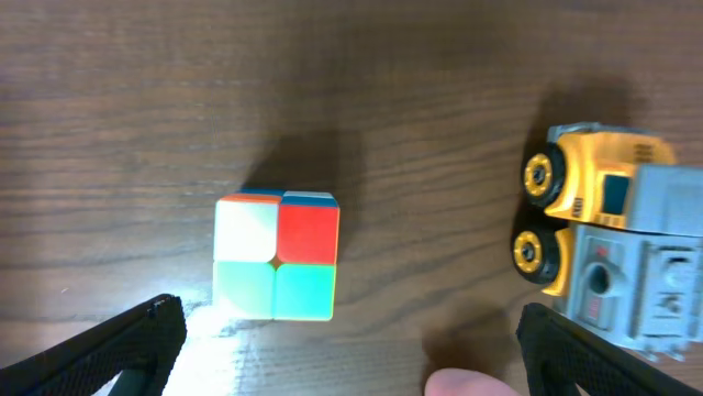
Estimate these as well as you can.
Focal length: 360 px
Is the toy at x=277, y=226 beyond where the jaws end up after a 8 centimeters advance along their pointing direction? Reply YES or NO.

NO

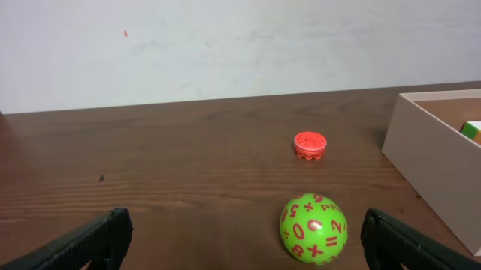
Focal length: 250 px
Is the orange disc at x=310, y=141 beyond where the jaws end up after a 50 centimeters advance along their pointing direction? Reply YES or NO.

NO

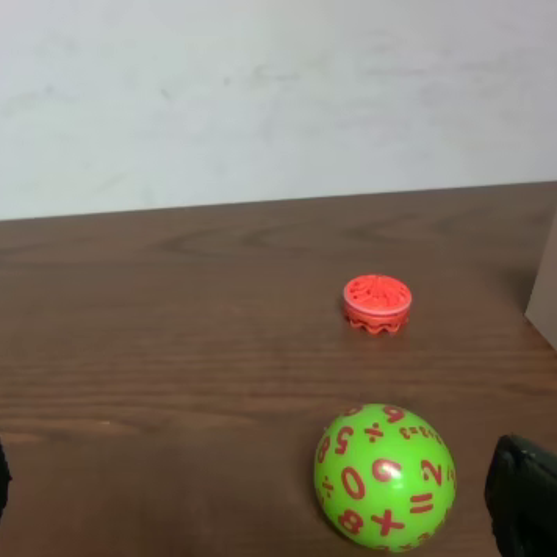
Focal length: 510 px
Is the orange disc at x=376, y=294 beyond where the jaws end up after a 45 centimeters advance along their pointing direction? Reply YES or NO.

NO

